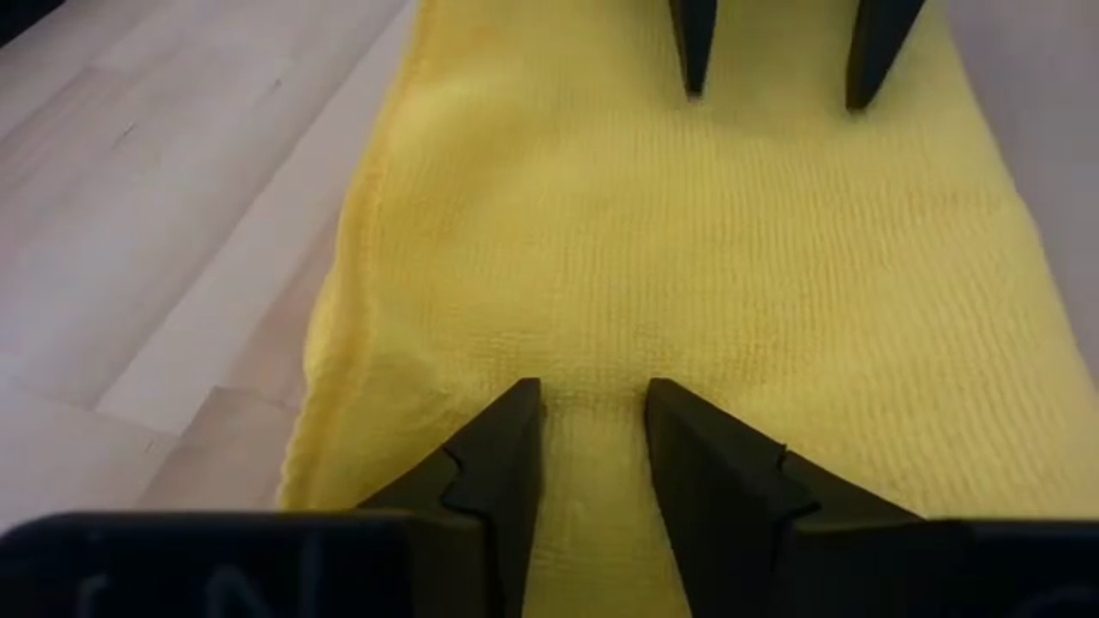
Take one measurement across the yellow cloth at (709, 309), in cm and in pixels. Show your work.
True size ≈ 16.3 cm
Edges: (316, 309), (1060, 309)
Apparent size = 1060 - 316 = 744 px
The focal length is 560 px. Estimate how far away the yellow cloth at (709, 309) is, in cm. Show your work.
Depth = focal length * true size / apparent size = 560 * 16.3 / 744 = 12.3 cm
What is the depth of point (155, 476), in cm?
11.0
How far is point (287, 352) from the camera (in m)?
0.124
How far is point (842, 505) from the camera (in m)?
0.060
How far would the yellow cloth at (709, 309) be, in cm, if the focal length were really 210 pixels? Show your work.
Depth = focal length * true size / apparent size = 210 * 16.3 / 744 = 4.6 cm
